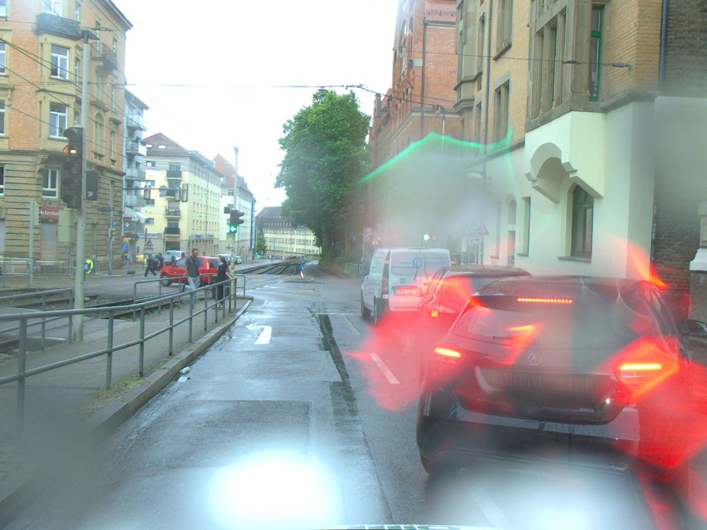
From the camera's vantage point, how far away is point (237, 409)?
290 inches

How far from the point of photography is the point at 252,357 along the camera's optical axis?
447 inches

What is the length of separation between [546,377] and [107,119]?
2224 inches

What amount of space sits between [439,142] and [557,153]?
119ft

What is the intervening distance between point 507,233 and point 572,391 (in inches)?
828

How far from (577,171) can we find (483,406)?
505 inches

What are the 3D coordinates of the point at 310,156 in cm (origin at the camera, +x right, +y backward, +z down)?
(-467, -7840, -1136)

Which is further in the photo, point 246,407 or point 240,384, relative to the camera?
point 240,384

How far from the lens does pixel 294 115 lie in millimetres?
80027

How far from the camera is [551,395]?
4347 mm

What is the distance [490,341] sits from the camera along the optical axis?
4.61 meters

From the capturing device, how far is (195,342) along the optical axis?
1286 centimetres

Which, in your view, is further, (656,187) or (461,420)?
(656,187)

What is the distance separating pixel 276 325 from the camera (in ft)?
55.4

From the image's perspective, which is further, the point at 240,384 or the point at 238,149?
the point at 238,149

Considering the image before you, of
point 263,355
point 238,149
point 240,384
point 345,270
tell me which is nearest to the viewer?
point 240,384

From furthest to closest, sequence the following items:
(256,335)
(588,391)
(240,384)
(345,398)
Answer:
(256,335)
(240,384)
(345,398)
(588,391)

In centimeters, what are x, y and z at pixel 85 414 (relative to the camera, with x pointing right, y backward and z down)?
(-239, -641, 127)

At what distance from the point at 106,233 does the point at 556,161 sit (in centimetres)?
4554

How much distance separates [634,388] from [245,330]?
12.5 meters

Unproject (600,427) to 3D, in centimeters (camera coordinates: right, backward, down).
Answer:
(145, -417, 91)

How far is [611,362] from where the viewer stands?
4.24 meters

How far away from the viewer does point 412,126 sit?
53.3 metres
